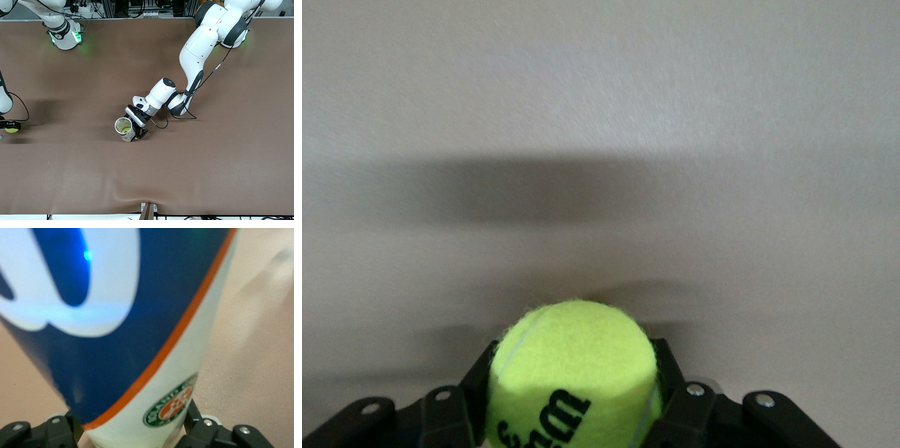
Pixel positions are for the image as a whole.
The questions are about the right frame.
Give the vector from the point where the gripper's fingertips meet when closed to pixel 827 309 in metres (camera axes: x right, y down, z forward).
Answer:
(0.113, -0.021, 0.000)

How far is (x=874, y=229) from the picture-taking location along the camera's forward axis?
15.7 cm

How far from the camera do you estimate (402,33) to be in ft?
0.465

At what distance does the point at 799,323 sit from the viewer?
0.165 m

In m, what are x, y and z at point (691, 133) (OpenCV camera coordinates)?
(0.036, -0.038, 0.150)

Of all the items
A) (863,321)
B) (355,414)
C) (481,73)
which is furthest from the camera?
(863,321)

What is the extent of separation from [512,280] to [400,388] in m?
0.077

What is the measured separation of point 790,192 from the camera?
0.506ft

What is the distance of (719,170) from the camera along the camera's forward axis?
0.500 feet

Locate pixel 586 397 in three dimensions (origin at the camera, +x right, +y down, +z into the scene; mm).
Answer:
(-5, 50, 105)

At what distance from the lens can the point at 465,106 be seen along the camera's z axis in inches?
5.79

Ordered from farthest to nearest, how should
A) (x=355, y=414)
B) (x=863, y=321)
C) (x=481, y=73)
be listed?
(x=863, y=321) → (x=481, y=73) → (x=355, y=414)

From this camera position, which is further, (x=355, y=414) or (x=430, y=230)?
(x=430, y=230)

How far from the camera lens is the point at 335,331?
0.164 m

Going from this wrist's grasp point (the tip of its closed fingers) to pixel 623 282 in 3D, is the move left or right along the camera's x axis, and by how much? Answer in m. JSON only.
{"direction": "right", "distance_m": 0.020}

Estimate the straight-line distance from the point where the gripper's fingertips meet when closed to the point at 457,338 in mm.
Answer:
57

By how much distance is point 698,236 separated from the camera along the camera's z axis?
15.7cm

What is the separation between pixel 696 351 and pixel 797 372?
5.0 centimetres

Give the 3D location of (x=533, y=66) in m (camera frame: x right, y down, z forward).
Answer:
(-0.028, -0.064, 0.144)

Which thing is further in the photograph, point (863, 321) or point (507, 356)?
point (863, 321)

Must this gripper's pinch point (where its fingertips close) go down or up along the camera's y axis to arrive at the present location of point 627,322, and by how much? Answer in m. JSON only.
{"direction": "up", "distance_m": 0.025}

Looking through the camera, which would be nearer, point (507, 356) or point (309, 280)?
point (507, 356)

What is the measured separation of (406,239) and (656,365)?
11.7 cm

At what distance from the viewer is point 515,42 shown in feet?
0.468

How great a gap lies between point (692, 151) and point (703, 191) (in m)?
0.017

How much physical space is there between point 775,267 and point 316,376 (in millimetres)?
218

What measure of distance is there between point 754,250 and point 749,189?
2.7cm
